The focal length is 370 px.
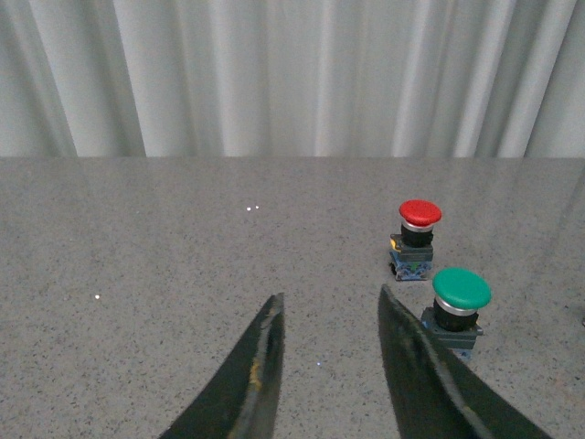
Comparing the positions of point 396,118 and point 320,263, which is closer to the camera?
point 320,263

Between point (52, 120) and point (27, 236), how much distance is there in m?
0.31

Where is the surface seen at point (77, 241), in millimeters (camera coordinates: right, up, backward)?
(-251, -20, -424)

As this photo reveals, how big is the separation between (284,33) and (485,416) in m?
0.60

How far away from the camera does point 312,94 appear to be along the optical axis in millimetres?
599

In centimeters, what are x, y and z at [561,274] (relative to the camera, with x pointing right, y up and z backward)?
(27.9, -5.2, -37.4)

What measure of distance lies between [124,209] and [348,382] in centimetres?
37.5

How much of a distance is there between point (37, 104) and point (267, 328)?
0.74m

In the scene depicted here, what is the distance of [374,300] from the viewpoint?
34.2 cm

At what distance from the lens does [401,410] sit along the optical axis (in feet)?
0.27

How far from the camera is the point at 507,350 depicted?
0.956 ft

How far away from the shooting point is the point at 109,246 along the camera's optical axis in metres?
0.42

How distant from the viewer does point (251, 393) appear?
0.06m

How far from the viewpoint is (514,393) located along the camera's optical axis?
0.851 ft

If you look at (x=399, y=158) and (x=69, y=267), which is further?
(x=399, y=158)

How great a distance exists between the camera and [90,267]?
1.256 feet

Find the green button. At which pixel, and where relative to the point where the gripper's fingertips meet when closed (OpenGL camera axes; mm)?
[459, 304], offset (99, -30, -134)

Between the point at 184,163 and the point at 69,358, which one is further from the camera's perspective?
the point at 184,163
